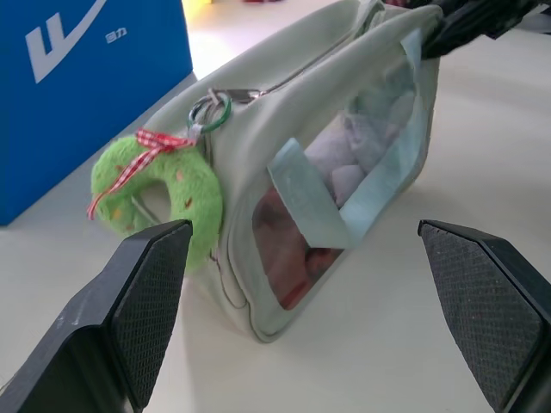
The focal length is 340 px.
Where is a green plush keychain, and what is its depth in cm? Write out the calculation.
Location: (173, 159)
Endpoints: (92, 173), (219, 182)
Size in the image = sqrt((219 - 92)^2 + (182 - 173)^2) = 127 px
Real size: about 6.1 cm
Depth = focal length * real size / size in the image = 340 * 6.1 / 127 = 16.3 cm
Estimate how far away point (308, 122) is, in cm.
17.1
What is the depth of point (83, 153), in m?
0.35
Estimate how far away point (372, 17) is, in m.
0.23
